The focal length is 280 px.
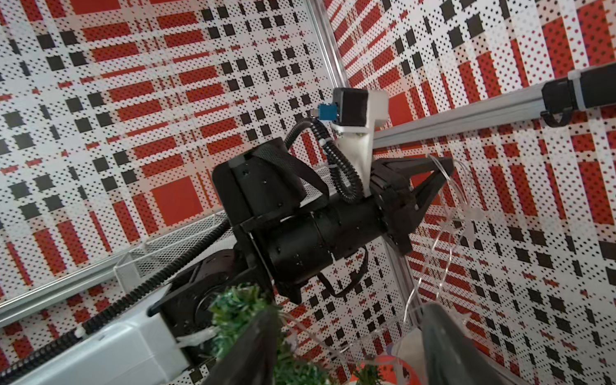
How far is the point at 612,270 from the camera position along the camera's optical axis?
0.918ft

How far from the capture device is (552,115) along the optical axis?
0.214m

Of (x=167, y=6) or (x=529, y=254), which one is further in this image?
(x=167, y=6)

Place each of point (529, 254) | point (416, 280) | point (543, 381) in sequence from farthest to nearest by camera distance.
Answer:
1. point (416, 280)
2. point (543, 381)
3. point (529, 254)

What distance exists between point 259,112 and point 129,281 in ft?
1.205

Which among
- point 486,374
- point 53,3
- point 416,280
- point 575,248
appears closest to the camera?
point 486,374

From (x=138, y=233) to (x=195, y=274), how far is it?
1.225 feet

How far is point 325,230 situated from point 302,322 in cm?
47.2

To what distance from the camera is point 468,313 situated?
0.558 m

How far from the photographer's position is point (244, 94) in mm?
605

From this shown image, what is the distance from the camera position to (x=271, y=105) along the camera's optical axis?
2.036 feet

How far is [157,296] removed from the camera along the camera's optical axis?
0.258m

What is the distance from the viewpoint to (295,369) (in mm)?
193

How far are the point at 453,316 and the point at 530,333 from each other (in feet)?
0.605

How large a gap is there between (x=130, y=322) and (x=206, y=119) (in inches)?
16.77

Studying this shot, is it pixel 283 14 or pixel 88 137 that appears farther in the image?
pixel 283 14

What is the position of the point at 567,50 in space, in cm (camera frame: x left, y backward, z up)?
(-25.5, -23.2, 13.1)

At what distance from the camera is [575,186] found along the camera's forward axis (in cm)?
27.8

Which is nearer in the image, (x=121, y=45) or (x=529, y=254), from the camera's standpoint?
(x=529, y=254)

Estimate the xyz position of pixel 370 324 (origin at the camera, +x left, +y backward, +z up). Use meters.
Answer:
(-0.167, -0.716, -0.312)

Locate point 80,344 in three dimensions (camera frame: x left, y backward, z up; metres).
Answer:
(0.168, -0.244, -0.105)

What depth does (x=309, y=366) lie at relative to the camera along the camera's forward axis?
7.72 inches

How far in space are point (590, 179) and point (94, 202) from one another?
73.4 centimetres
